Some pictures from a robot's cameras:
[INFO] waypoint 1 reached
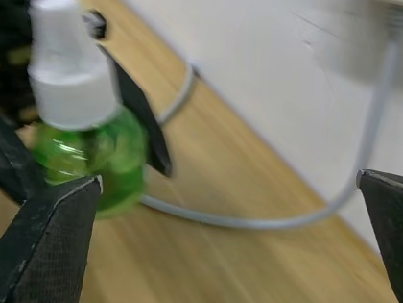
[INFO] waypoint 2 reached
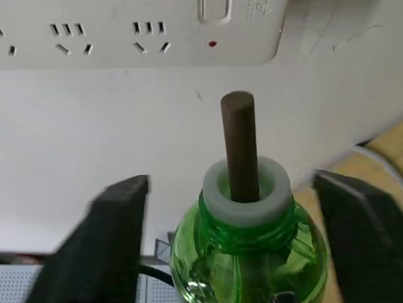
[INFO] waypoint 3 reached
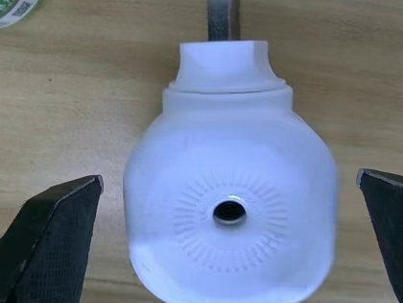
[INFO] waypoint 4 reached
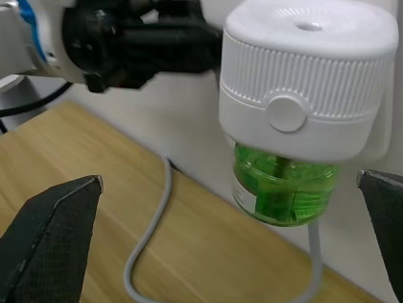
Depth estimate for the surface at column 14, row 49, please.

Approximately 245 millimetres

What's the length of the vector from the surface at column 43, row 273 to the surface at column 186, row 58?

Approximately 153 millimetres

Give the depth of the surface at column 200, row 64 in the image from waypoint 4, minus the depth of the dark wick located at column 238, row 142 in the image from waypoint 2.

117 millimetres

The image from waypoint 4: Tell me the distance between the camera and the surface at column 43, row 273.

Approximately 66 millimetres

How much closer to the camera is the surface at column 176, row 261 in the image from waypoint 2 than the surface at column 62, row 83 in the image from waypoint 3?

31 millimetres

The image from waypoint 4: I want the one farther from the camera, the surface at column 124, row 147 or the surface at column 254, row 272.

The surface at column 124, row 147

